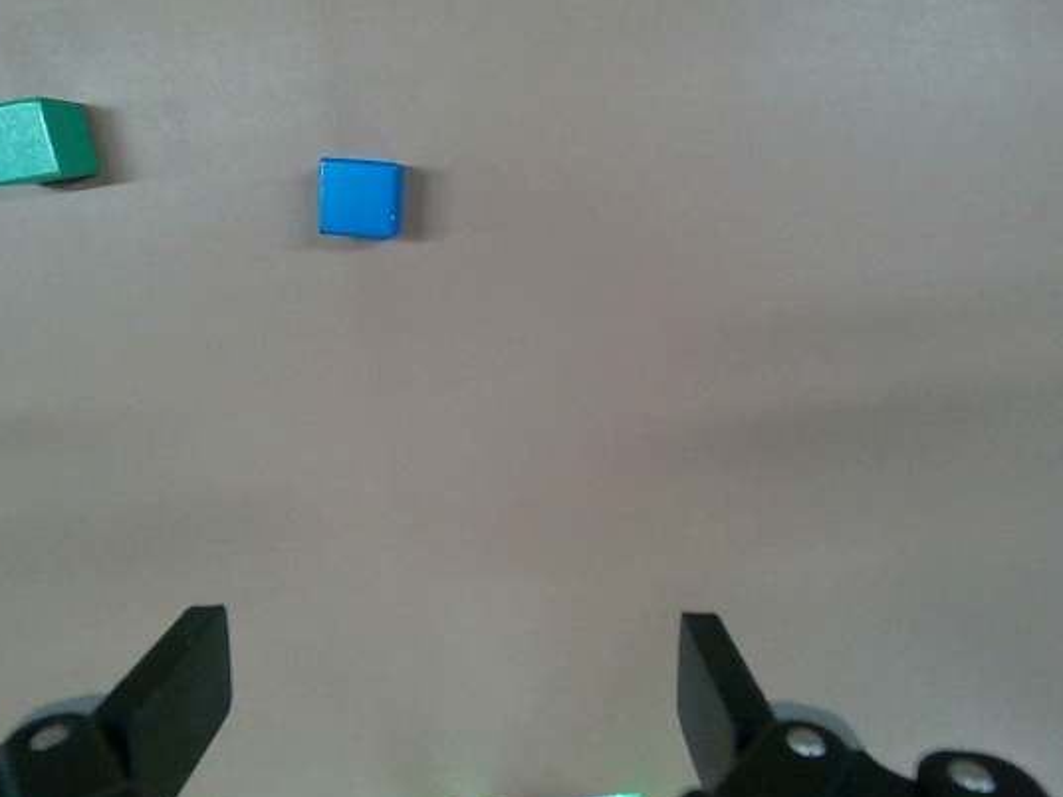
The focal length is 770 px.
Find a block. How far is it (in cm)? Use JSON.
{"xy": [34, 139], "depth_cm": 48.7}
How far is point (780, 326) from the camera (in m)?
0.566
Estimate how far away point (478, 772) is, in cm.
64.4
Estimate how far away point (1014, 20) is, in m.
0.521
